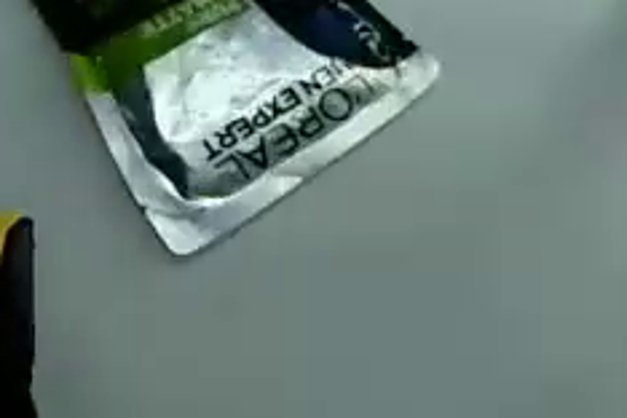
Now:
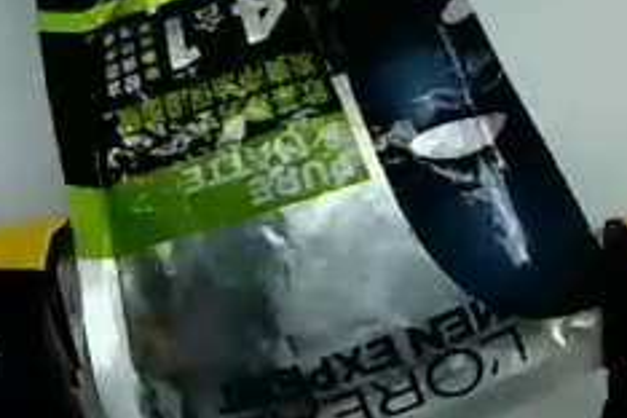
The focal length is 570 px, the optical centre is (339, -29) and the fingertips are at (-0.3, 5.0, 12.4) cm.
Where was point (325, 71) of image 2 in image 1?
out of view
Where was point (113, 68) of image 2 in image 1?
out of view
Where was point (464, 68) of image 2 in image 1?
out of view
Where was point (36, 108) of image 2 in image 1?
[26, 19]
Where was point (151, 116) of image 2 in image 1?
[109, 4]
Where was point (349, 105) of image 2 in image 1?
out of view
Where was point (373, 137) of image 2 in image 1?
out of view
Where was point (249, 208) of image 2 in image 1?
[185, 36]
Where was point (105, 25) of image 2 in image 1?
out of view
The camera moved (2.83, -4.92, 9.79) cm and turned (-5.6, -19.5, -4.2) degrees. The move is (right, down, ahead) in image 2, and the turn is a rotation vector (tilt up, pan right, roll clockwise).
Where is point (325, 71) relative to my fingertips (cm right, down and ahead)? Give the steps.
In image 1: out of view, so can't triangulate
Estimated depth ≈ 14.1 cm
Right of the camera = (x - centre x) · depth / focal length = (325 - 339) · 14.1 / 570 = -0.3 cm
Down from the camera = (y - centre y) · depth / focal length = (71 - (-29)) · 14.1 / 570 = 2.5 cm
Offset = (right, down, depth) - fingertips = (-0.3, 2.5, 14.1) - (-0.3, 5.0, 12.4) = (0.0, -2.5, 1.7) cm
Between the fingers? no
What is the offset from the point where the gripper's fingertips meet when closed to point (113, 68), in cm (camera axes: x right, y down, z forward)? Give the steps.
In image 1: out of view, so can't triangulate
Estimated depth ≈ 14.1 cm
Right of the camera ≈ -6.0 cm
Down from the camera ≈ 2.6 cm
Offset = (right, down, depth) - fingertips = (-6.0, 2.6, 14.1) - (-0.3, 5.0, 12.4) = (-5.7, -2.4, 1.7) cm
Between the fingers? no
